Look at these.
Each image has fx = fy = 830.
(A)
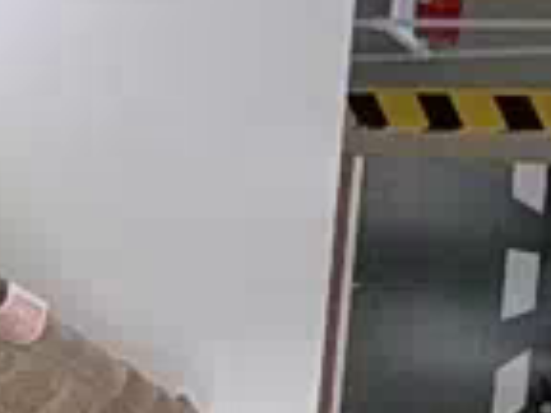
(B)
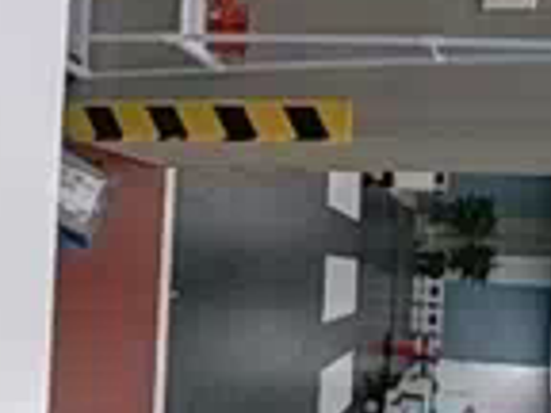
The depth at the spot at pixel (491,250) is 1392 centimeters.
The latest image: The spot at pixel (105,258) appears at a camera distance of 264 centimeters.
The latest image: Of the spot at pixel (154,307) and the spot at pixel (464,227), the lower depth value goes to the spot at pixel (154,307).
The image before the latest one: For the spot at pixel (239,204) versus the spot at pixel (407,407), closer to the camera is the spot at pixel (239,204).
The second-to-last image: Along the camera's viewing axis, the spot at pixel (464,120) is 209 centimeters out.
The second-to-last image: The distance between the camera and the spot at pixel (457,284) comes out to 495 centimeters.
